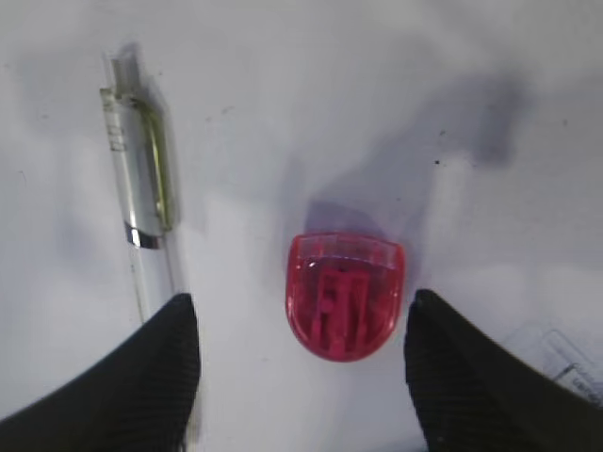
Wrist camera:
The distance from the fingertips to the red pencil sharpener at (344, 277) is 2.7 cm.
